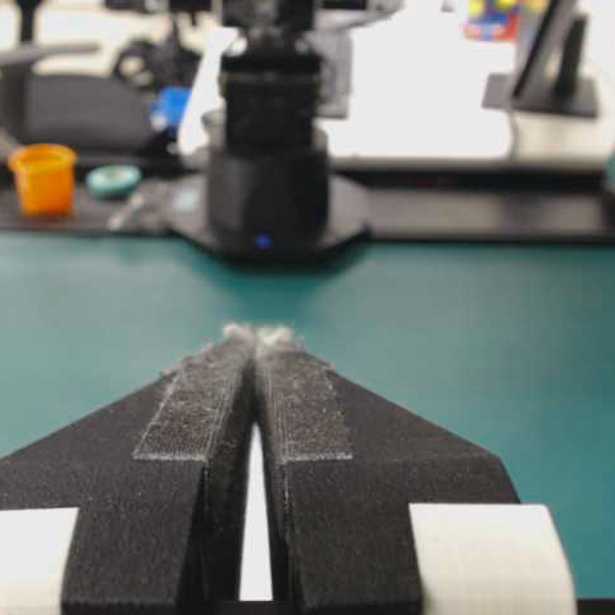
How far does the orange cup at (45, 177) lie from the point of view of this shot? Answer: 83.4 cm
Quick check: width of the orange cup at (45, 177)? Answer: 5.9 cm
